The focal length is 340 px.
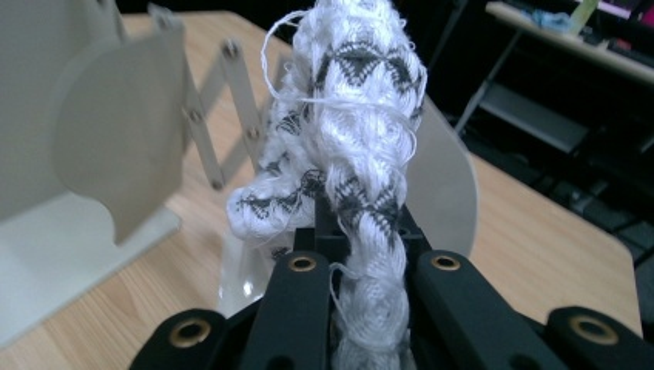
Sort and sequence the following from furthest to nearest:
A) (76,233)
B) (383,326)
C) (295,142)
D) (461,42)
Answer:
(461,42) → (76,233) → (295,142) → (383,326)

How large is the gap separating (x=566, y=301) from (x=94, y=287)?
41.7 centimetres

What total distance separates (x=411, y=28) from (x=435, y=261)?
207.7 centimetres

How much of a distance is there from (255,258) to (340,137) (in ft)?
0.71

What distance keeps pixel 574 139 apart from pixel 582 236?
59.31 inches

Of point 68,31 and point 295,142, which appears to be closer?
point 295,142

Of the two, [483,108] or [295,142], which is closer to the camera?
[295,142]

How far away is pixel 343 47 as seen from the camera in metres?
0.08

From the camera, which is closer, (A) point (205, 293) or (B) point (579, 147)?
(A) point (205, 293)

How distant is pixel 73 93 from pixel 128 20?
482mm

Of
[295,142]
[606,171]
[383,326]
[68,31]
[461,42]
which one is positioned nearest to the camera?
[383,326]

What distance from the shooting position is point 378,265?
71 millimetres

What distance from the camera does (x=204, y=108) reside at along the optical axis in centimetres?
23.4

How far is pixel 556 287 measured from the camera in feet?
1.14

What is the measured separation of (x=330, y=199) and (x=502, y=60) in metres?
1.92

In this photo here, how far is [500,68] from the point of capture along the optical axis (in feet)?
5.73

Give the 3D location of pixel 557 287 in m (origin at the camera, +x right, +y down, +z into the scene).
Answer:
(0.242, 0.108, 0.348)

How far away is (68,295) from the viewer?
0.21m

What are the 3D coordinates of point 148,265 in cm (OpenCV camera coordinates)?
(-13.0, 5.9, 24.3)

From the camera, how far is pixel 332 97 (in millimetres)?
80

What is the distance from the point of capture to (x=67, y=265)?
22.7 centimetres

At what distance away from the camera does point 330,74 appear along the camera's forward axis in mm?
82

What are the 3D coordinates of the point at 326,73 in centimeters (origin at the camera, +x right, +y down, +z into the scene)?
(0.0, -2.8, 8.4)
